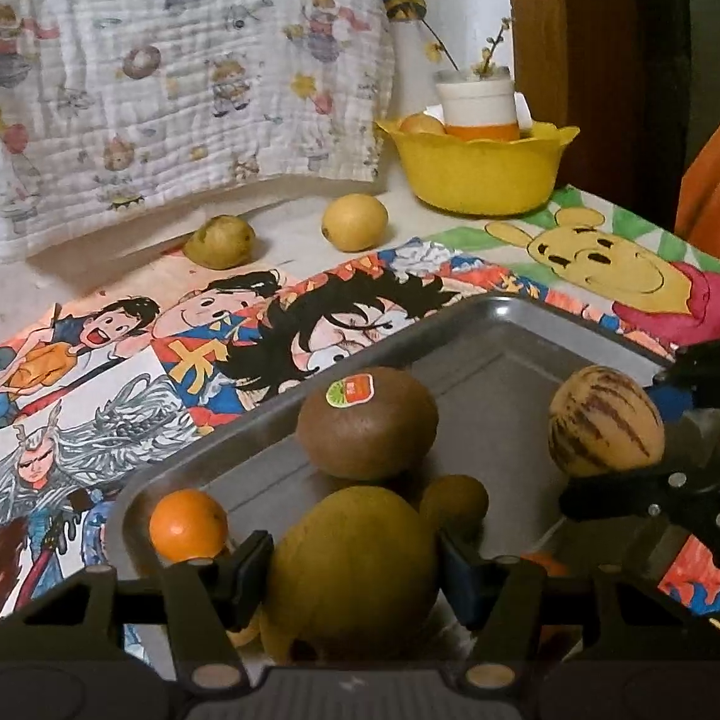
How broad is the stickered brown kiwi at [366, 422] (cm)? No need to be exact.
Around 6 centimetres, I'd say.
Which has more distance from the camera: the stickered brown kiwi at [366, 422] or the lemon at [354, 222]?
Farther: the lemon
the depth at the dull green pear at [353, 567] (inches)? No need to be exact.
That's 5 inches.
